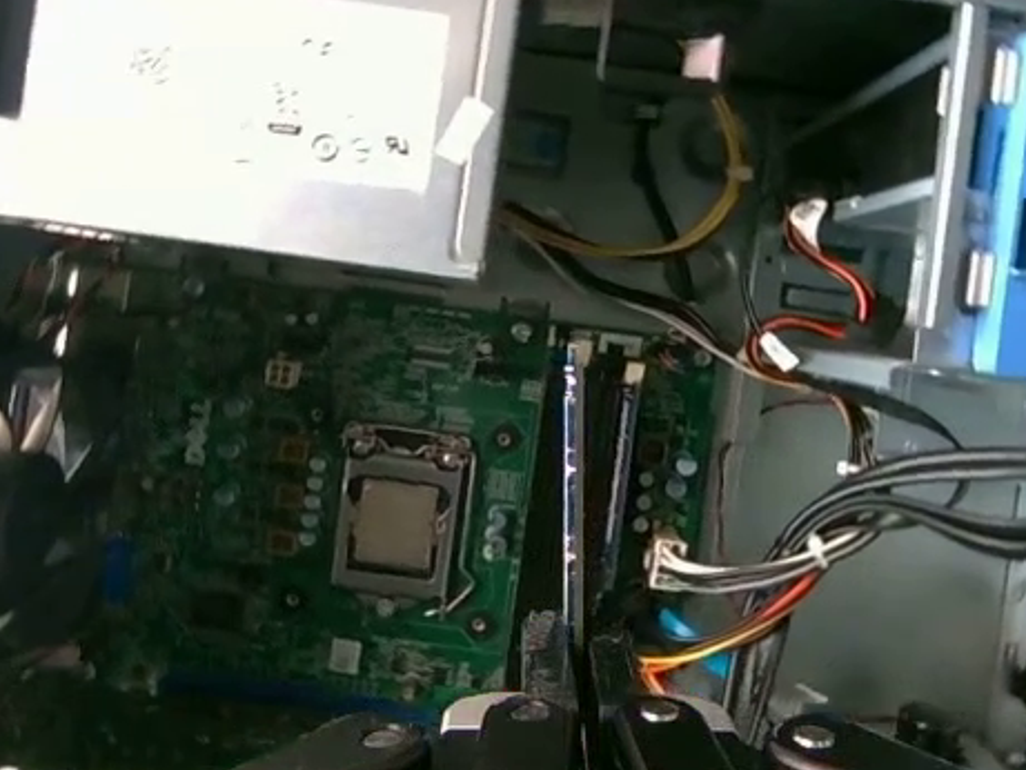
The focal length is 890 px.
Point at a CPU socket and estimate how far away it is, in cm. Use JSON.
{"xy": [403, 475], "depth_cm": 34.7}
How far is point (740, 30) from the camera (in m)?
0.214
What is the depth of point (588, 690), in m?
0.136
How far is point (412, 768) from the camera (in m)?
0.100
